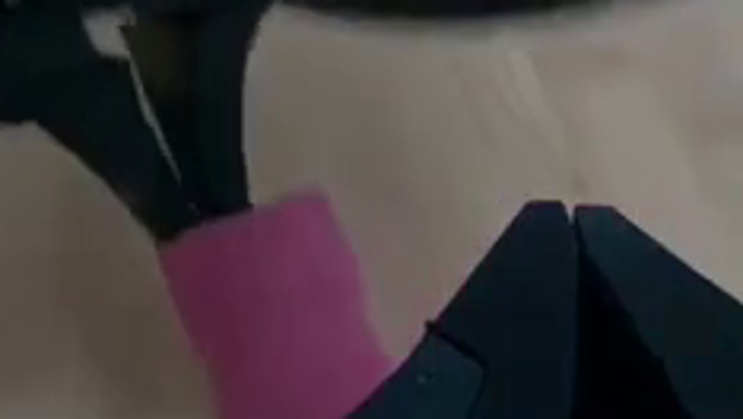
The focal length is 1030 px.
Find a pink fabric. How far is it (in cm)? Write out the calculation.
Location: (258, 271)
Endpoints: (205, 354), (362, 295)
Apparent span = √((362 − 205)² + (354 − 295)²) = 168 px
Physical span ≈ 4.2 cm
Depth = focal length × physical span ÷ apparent span = 1030 × 4.2 ÷ 168 = 25.8 cm
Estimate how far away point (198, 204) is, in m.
0.255
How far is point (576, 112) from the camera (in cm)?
38.3
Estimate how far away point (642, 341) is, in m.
0.073
